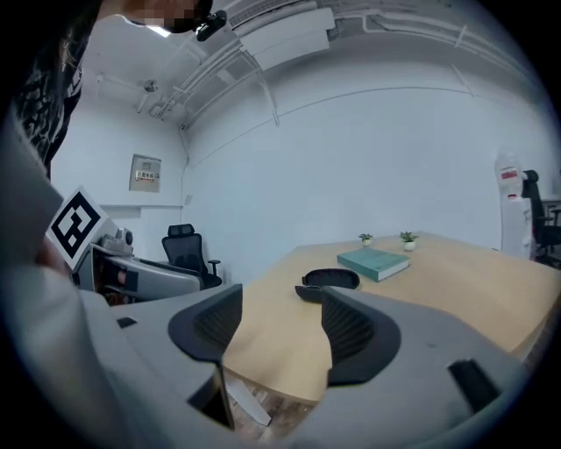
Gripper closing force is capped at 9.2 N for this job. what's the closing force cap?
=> The closing force is capped at 9.2 N.
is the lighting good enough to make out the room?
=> Yes, the room is evenly lit and the main objects are easy to make out.
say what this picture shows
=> A fisheye view past a gripper's jaws toward a light wooden table in a white-walled room.
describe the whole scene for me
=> A gripper with black ribbed fingers faces a pale wood table holding a teal book-like item, a black oval dish and two small potted plants. Behind it are white walls with pipes overhead and a black office chair. On the left, part of a person and a black-and-white square marker are in view.
Between the book at (372, 262) and the point at (244, 239), which is at greater depth?
=> point at (244, 239)
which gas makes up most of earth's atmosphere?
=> Nitrogen
